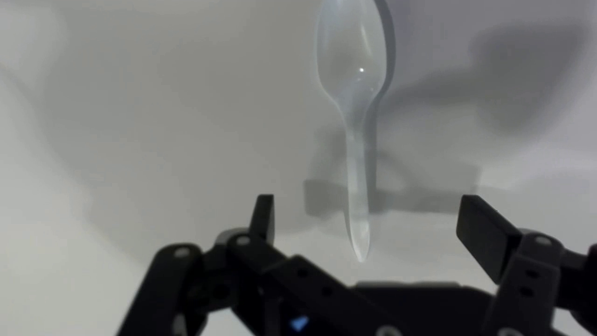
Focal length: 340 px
* **far object pixel <128, 274> vs pixel <222, 174>:** pixel <128, 274>
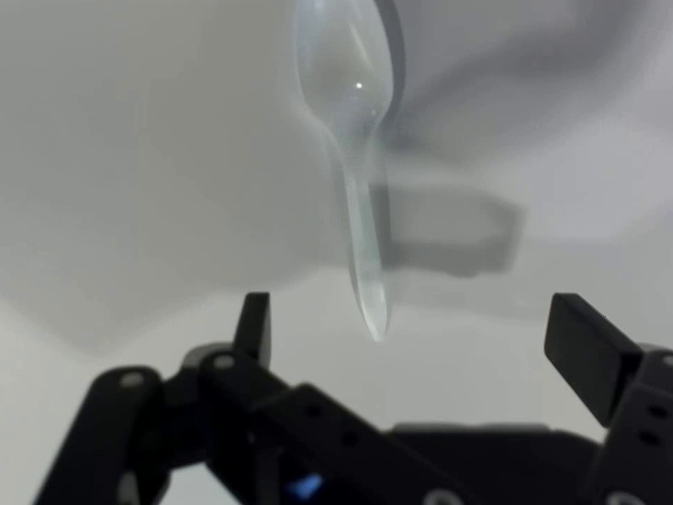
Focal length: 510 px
* **far object pixel <133, 265> vs pixel <614, 369>:** pixel <133, 265>
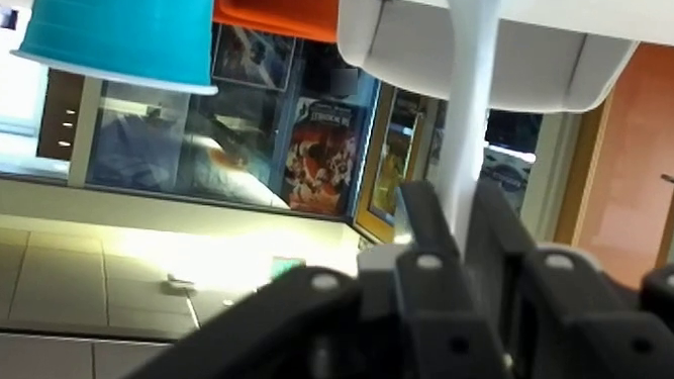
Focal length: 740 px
* **far object pixel <598, 371> vs pixel <17, 344>:** pixel <17, 344>
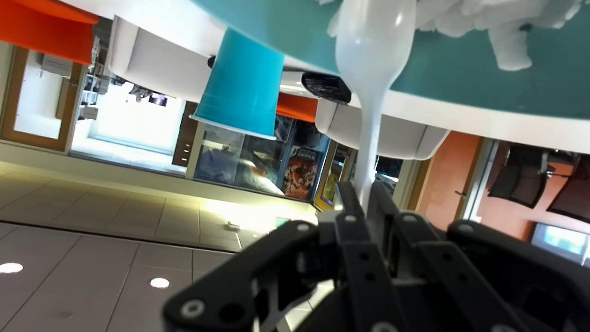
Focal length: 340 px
* **far object pixel <422, 251> vs pixel <458, 168>:** pixel <458, 168>
